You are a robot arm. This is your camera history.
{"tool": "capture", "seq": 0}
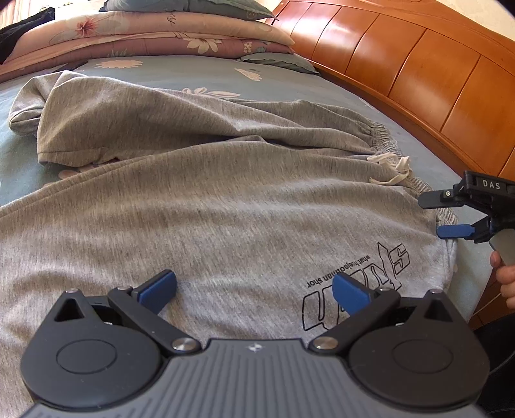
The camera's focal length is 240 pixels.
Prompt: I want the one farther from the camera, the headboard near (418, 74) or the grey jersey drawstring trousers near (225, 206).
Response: The headboard, by depth.

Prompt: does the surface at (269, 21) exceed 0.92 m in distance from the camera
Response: yep

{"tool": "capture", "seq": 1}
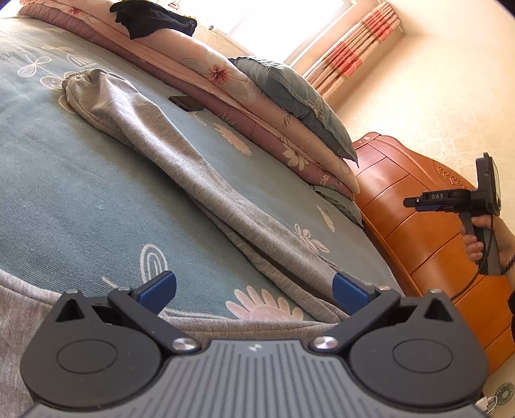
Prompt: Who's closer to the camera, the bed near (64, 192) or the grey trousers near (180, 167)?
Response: The bed, it seems.

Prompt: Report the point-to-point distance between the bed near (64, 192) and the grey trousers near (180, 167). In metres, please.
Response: I'd say 0.146 m.

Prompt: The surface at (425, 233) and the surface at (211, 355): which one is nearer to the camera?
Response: The surface at (211, 355), it seems.

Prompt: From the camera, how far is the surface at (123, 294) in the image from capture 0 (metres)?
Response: Around 0.084 m.

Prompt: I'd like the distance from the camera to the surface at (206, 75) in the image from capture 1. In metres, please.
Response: About 0.721 m.

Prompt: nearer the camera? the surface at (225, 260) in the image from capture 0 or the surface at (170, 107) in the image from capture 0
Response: The surface at (225, 260) in the image from capture 0 is nearer the lens.

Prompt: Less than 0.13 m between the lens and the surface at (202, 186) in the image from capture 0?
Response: nope

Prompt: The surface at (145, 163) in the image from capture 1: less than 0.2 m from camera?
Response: nope

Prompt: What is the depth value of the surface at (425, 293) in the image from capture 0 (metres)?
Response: The surface at (425, 293) in the image from capture 0 sits about 0.176 m away.

